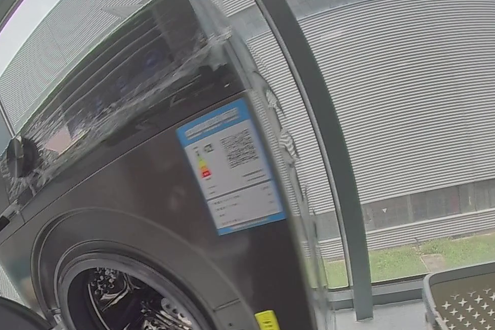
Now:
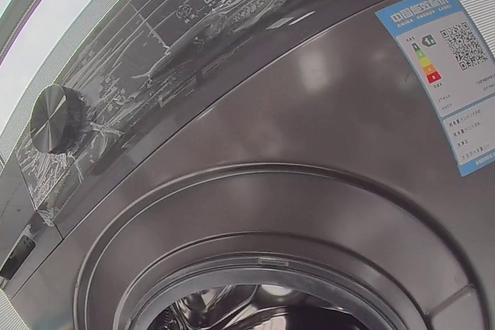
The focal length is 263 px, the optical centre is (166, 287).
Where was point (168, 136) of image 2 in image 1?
[74, 185]
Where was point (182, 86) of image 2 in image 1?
[79, 161]
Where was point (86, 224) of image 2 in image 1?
[37, 218]
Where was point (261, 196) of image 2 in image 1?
[119, 226]
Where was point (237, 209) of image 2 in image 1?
[109, 230]
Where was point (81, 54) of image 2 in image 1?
[35, 117]
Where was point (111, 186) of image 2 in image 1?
[49, 203]
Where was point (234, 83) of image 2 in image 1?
[103, 165]
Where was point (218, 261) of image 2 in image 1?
[102, 255]
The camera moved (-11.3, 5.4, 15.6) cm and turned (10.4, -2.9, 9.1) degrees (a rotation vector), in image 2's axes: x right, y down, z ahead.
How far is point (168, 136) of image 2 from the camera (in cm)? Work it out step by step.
Same point in image 1: (74, 185)
Lens distortion: too large to triangulate
Depth ≈ 16.7 cm
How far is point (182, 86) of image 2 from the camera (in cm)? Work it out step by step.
Same point in image 1: (79, 161)
Lens distortion: too large to triangulate
Depth ≈ 14.5 cm
